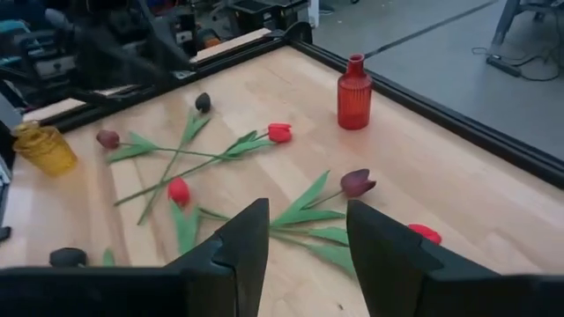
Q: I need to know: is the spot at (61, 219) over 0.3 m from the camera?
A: Yes.
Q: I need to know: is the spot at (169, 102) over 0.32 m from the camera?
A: Yes.
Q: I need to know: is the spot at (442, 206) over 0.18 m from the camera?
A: Yes.
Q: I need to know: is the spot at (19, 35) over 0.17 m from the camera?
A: Yes.
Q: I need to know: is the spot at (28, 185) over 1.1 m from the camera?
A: No.
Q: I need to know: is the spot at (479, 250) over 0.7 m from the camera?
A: No.
